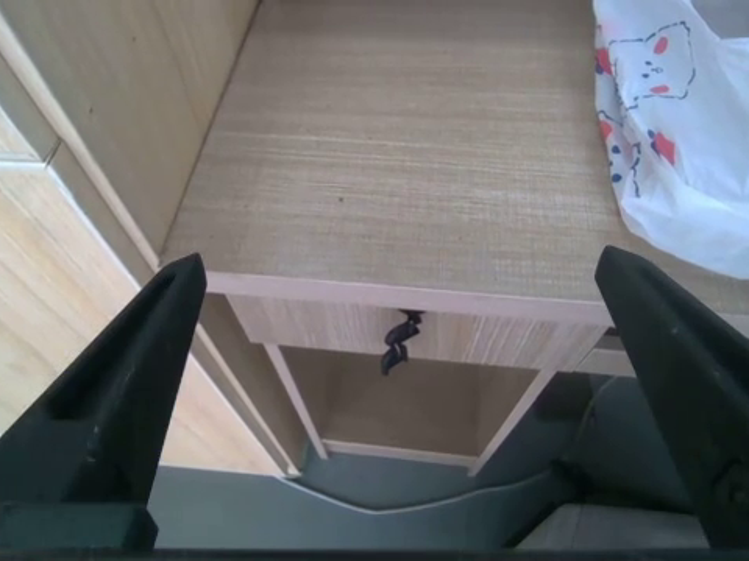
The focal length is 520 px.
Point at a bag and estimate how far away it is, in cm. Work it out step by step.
Location: (723, 109)
Edge pixels: (722, 39), (722, 273)
Span in the image = 273 - 39 = 234 px
Real span: about 13.6 cm
Depth = focal length * real span / span in the image = 520 * 13.6 / 234 = 30.2 cm
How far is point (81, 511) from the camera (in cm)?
6.7
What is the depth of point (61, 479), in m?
0.072
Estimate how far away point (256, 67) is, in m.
0.447
